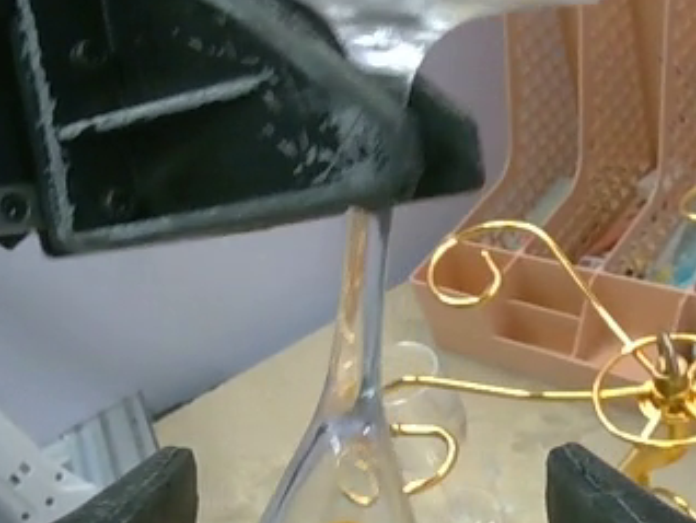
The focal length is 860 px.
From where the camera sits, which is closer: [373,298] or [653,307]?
[373,298]

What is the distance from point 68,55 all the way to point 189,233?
4.2cm

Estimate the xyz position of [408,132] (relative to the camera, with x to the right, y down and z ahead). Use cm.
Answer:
(0.9, -2.0, 13.7)

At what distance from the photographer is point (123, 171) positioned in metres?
0.180

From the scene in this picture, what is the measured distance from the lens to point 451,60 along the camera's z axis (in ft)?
2.924

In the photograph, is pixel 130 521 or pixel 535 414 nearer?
pixel 130 521

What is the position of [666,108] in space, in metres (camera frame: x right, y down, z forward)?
(0.274, -0.131, 0.749)

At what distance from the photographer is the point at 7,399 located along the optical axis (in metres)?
0.892

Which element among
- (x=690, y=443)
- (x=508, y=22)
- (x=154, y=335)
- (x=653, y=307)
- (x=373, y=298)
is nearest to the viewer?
(x=373, y=298)

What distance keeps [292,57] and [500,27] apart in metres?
0.790

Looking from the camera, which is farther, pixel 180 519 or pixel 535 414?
pixel 535 414

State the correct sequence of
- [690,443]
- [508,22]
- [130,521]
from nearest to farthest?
[130,521] → [690,443] → [508,22]

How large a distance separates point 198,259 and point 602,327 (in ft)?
1.350

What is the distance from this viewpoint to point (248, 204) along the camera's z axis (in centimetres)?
16.1

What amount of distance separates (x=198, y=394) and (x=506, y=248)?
38.5 cm

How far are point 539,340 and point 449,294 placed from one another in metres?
0.090

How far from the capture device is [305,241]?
3.043 ft

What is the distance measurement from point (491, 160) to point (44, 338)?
0.507 m

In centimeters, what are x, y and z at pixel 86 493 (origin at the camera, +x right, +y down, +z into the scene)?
(-19.1, 16.9, 61.6)

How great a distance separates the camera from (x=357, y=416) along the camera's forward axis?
0.162 metres

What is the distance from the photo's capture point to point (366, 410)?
16.3 cm

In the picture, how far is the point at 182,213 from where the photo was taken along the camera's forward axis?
0.573 feet

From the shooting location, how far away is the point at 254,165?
0.158 metres
